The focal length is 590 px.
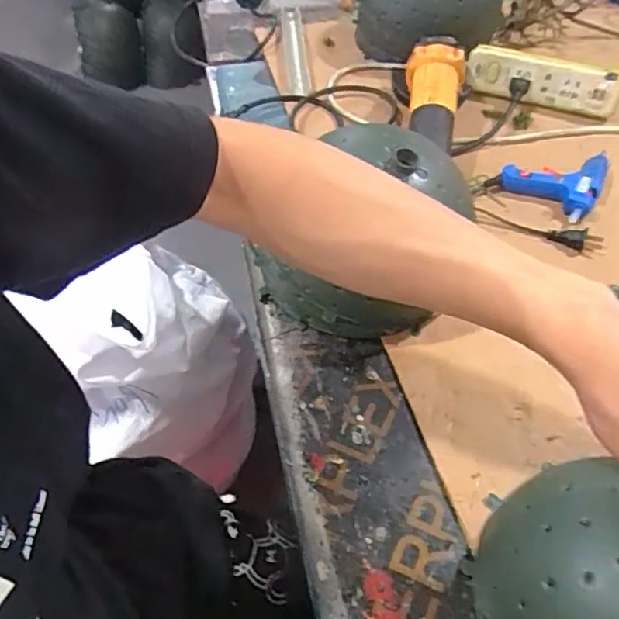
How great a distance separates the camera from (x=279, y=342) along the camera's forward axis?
57.3 cm

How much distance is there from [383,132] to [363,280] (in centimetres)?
22.9

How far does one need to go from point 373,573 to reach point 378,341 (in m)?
0.21

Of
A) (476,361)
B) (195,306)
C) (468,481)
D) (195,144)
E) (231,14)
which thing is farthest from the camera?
(231,14)

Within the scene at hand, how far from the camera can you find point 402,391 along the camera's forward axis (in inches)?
21.03

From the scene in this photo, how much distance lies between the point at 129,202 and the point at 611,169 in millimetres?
638

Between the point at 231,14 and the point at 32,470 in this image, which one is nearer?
the point at 32,470

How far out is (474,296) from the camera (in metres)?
0.33

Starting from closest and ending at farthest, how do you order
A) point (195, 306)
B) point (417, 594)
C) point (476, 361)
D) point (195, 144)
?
point (195, 144)
point (417, 594)
point (476, 361)
point (195, 306)

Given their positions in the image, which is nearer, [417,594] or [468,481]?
[417,594]

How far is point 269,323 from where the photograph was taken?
0.59 m

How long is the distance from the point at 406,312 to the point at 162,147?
0.990 feet

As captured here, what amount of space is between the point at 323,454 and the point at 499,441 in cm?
14.9

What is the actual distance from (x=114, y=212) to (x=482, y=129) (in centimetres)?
62.9

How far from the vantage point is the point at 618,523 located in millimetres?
360

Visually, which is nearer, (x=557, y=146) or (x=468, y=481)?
(x=468, y=481)

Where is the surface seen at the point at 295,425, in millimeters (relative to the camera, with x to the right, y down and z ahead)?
(-12, 100, 515)

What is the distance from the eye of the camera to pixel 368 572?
0.44 m

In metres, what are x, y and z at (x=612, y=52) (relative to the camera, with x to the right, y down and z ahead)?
(0.478, -0.406, 0.941)

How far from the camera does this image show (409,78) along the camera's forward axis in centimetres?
77.5

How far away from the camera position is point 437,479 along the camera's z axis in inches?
19.11

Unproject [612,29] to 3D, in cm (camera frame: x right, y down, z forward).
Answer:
(51.0, -47.1, 100.5)

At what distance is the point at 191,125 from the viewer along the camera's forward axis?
34.6cm
